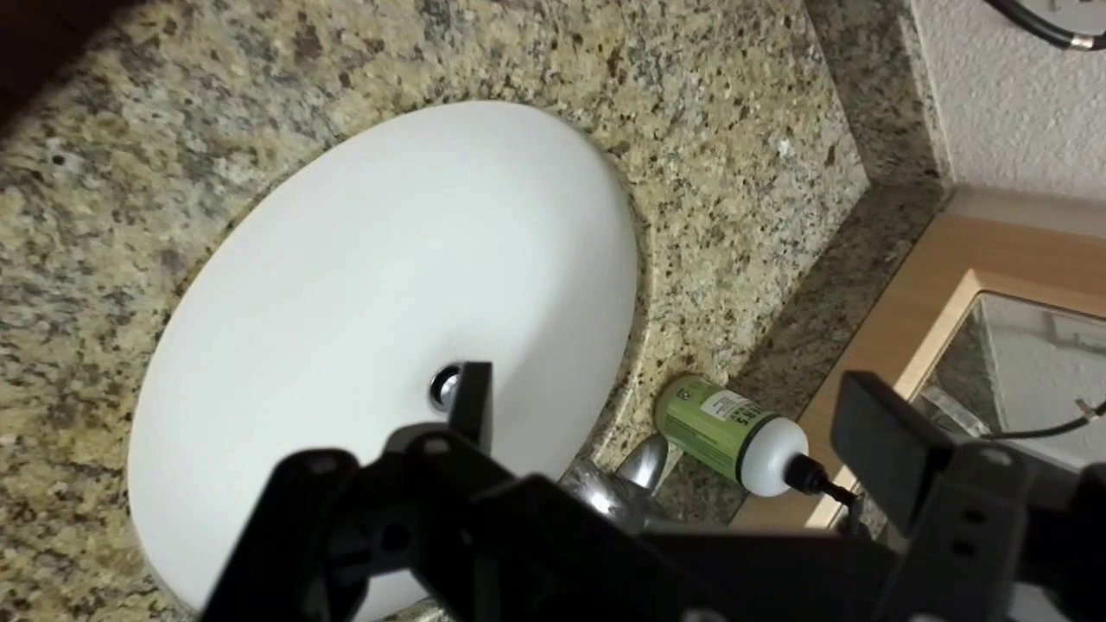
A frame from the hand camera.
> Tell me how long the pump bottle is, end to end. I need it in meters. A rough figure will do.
0.18 metres
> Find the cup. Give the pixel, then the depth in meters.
no cup visible
